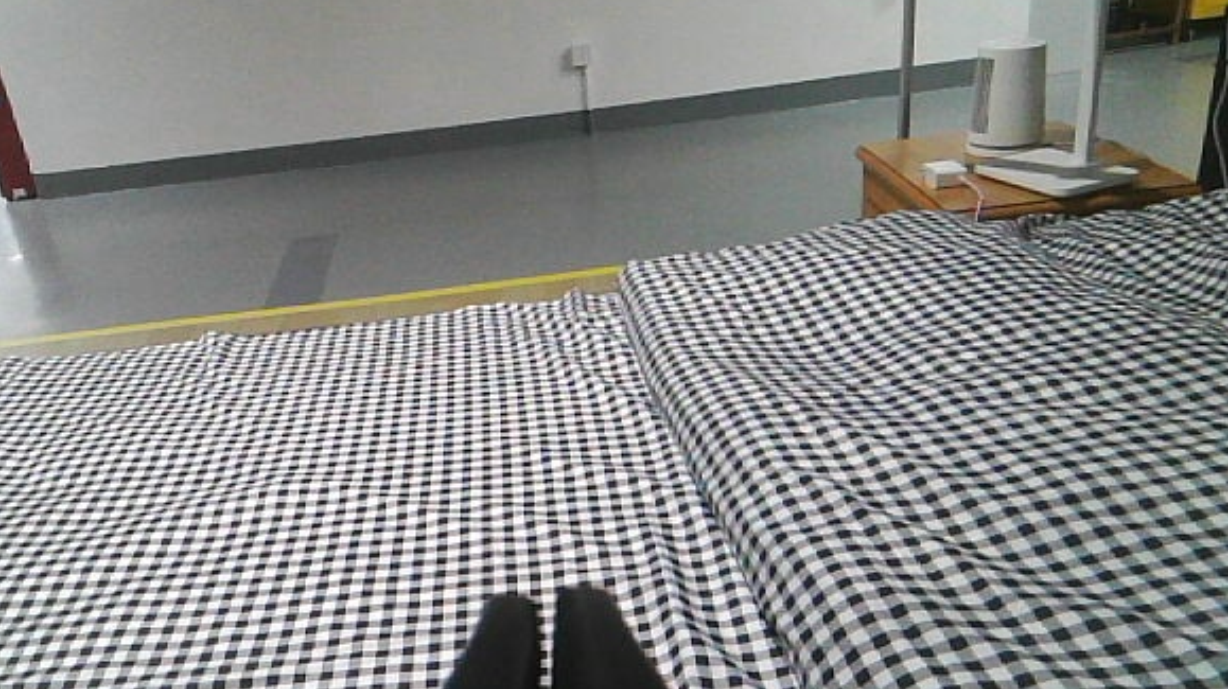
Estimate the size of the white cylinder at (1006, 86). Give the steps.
True span ≈ 18.3 cm
Edges: (1006, 41), (1006, 149)
Span in the image = 149 - 41 = 108 px
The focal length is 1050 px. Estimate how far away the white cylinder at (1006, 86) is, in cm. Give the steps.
Depth = focal length * true span / span in the image = 1050 * 18.3 / 108 = 177.9 cm
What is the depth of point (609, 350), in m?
1.311
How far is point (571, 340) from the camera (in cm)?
135.4
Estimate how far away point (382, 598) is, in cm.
89.2
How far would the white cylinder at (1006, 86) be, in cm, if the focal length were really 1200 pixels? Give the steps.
Depth = focal length * true span / span in the image = 1200 * 18.3 / 108 = 203.3 cm
